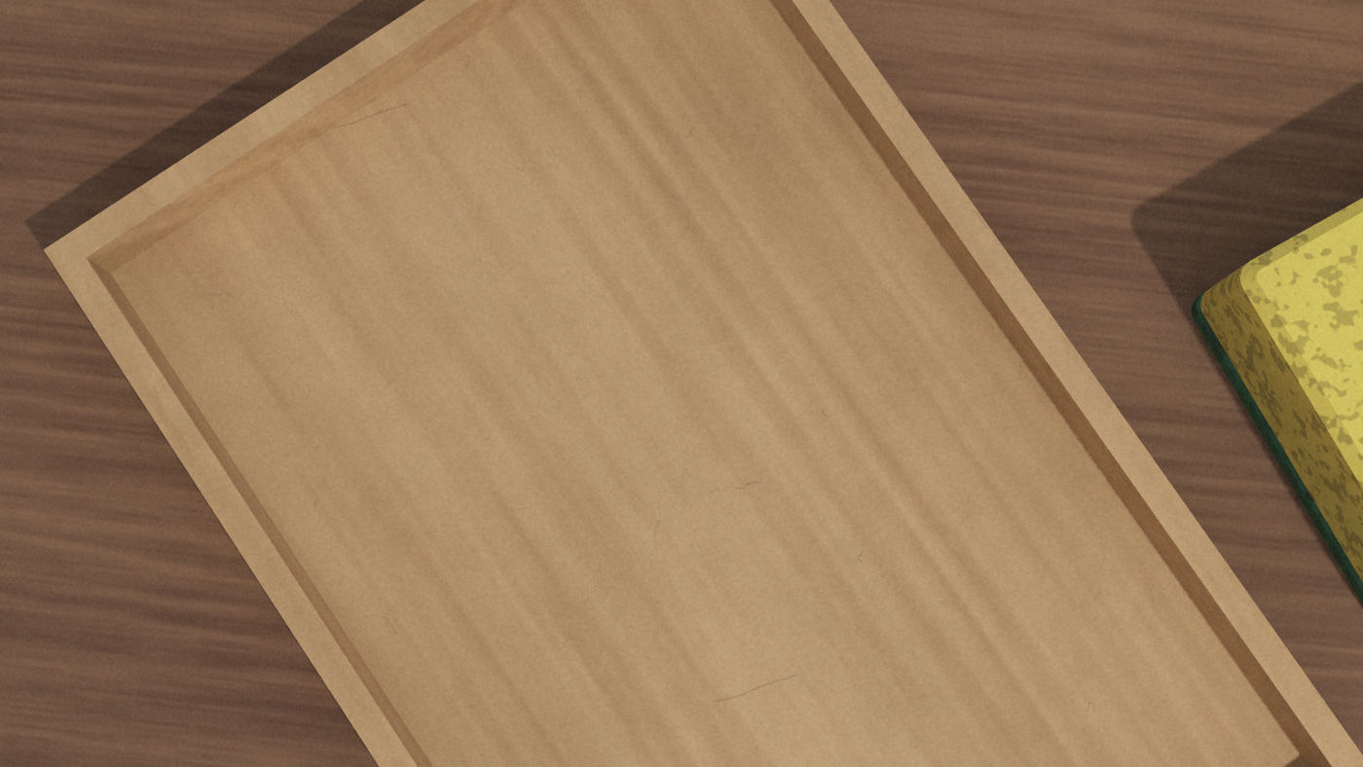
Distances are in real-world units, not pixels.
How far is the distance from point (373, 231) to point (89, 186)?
0.169ft

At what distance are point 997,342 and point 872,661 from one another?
59 millimetres

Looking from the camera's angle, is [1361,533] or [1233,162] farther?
[1233,162]

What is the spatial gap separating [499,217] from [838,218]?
59mm

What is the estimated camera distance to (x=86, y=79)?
14.81 inches

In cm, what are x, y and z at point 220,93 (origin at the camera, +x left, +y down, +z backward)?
(8.2, -5.1, -37.6)

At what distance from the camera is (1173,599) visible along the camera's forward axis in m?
0.36

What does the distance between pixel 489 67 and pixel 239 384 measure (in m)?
0.07

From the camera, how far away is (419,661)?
36.1cm

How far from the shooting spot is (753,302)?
1.206ft

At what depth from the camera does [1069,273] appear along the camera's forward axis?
0.37 metres

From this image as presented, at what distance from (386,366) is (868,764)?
107mm

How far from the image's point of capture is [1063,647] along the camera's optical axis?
36.0 cm

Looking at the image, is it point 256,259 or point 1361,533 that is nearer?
point 1361,533

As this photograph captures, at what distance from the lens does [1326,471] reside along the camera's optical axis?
1.127 ft

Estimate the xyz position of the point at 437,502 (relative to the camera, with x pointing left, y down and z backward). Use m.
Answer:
(0.042, 0.020, -0.364)

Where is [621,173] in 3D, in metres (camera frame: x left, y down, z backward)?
(0.010, -0.037, -0.370)

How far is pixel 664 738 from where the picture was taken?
35.9cm

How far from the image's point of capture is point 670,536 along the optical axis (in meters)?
0.36

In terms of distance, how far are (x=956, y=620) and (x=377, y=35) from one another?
139 mm
